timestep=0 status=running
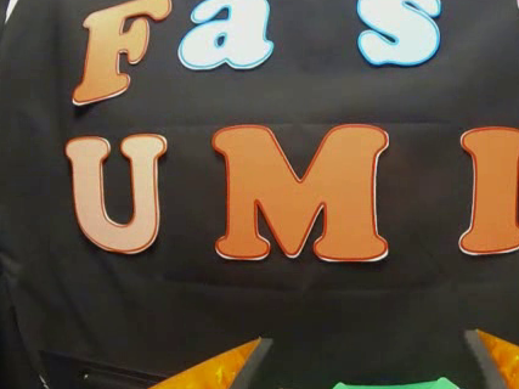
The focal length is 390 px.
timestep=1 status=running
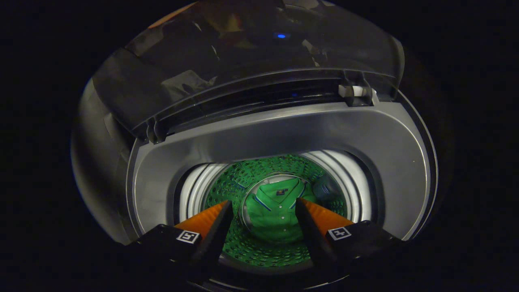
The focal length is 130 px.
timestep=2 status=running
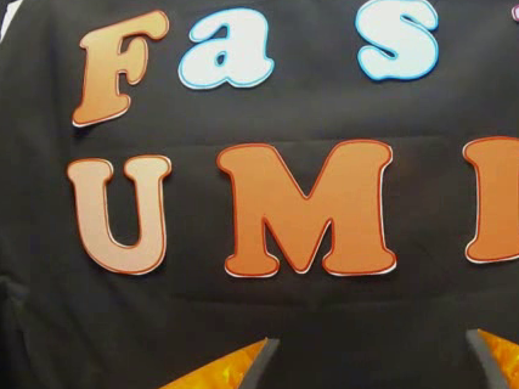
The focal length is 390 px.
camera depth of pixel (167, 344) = 93 centimeters.
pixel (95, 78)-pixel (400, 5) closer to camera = Pixel (400, 5).
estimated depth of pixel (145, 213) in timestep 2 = 93 centimeters.
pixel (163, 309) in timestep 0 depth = 93 centimeters.
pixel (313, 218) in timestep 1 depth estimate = 10 centimeters.
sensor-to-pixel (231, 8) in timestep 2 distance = 91 centimeters.
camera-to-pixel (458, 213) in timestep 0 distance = 74 centimeters.
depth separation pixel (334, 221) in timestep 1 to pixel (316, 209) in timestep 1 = 3 centimeters.
